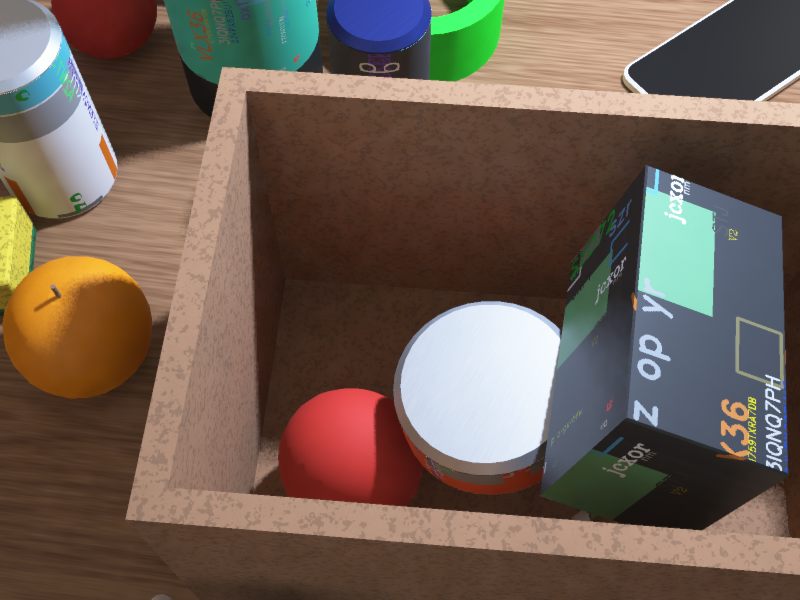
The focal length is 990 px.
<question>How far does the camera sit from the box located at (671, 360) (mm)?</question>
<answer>The distance between the camera and the box located at (671, 360) comes out to 356mm.</answer>
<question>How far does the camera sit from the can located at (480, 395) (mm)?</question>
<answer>The distance between the camera and the can located at (480, 395) comes out to 435mm.</answer>
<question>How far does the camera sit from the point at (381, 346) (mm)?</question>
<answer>The distance between the camera and the point at (381, 346) comes out to 551mm.</answer>
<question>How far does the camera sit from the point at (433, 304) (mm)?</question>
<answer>The distance between the camera and the point at (433, 304) comes out to 564mm.</answer>
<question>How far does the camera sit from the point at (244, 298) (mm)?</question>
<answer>The distance between the camera and the point at (244, 298) comes out to 454mm.</answer>
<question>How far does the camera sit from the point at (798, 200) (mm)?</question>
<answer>The distance between the camera and the point at (798, 200) comes out to 461mm.</answer>
